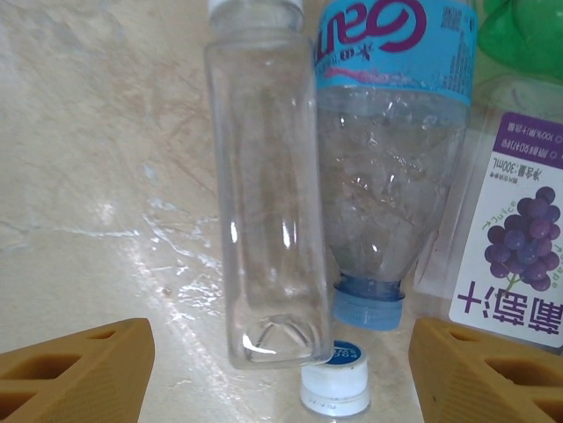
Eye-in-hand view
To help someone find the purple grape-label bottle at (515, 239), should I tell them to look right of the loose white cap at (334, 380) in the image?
yes
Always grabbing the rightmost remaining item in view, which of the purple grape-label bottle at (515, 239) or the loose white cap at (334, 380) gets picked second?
the loose white cap
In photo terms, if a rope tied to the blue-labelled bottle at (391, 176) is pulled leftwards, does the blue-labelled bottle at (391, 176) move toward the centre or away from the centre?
toward the centre
